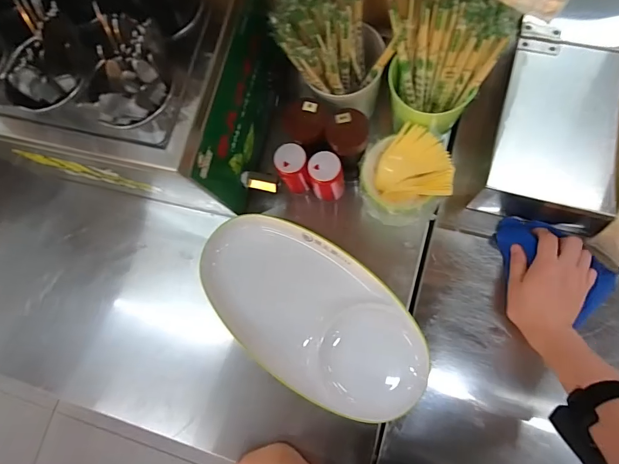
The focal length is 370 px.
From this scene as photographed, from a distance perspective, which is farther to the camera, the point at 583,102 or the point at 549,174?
the point at 549,174

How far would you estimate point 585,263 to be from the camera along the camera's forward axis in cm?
47.9

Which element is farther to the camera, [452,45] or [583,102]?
[583,102]

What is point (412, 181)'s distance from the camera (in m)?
0.516

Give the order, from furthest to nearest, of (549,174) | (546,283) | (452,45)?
1. (549,174)
2. (546,283)
3. (452,45)

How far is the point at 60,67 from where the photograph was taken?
0.409m

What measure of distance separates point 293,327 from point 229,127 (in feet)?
0.959

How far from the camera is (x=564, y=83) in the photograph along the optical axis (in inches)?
19.74

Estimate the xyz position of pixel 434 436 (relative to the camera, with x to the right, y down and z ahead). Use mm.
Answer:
(178, 291, 520)

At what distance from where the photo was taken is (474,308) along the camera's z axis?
53.1 centimetres

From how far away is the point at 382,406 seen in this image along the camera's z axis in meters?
0.489

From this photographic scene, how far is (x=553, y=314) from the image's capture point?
0.457 metres

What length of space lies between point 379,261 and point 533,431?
1.020 feet

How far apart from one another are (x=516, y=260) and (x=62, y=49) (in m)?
0.608

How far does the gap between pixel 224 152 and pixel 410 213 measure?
10.21 inches

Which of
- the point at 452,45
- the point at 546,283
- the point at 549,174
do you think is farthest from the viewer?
the point at 549,174

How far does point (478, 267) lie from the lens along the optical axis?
54.0 cm

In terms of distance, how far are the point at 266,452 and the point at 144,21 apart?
53.1cm

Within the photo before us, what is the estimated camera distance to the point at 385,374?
19.66 inches

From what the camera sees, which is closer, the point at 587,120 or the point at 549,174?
the point at 587,120

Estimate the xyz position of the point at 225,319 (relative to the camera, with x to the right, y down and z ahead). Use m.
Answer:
(-0.124, 0.130, 0.551)

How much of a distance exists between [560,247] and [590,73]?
232 millimetres

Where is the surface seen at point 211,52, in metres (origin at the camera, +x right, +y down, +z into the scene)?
(-0.110, -0.201, 0.419)
